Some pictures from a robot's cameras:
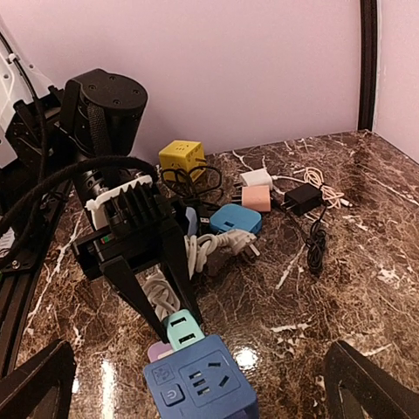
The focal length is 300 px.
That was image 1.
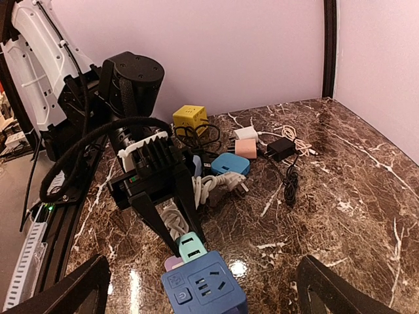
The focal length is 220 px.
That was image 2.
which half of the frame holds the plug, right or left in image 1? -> Right.
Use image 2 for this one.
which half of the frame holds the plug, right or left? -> Right.
